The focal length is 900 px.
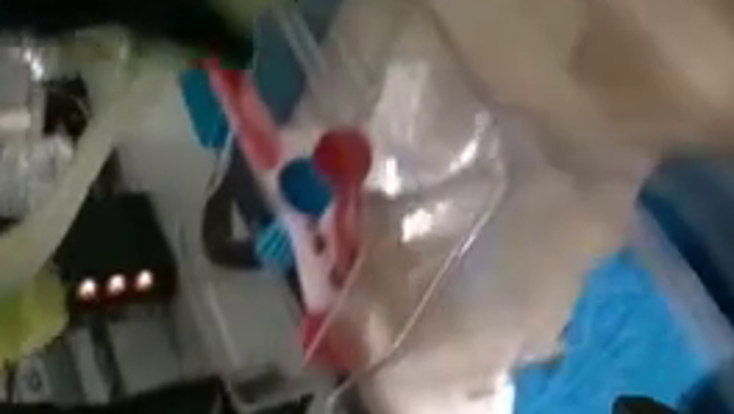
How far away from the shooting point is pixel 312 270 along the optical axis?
0.622m

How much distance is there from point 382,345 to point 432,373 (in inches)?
2.37

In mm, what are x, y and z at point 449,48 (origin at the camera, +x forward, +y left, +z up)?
(533, -47, 90)

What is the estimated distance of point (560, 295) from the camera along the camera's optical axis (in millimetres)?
461

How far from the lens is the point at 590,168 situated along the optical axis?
43.8cm

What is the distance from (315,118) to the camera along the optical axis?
685mm

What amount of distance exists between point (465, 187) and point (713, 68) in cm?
17.8

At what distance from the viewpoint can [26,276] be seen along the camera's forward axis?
0.381 metres

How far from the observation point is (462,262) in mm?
532

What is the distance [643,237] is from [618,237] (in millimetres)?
19

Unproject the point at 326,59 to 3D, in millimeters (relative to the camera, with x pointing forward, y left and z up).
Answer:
(661, 30, 104)

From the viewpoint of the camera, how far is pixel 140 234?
13.428ft

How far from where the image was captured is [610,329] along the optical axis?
1.182ft

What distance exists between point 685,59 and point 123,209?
3.912m

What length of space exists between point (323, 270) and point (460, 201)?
0.129 meters

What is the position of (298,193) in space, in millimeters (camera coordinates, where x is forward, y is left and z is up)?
(454, 34, 6)

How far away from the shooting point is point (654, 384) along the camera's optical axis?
13.72 inches
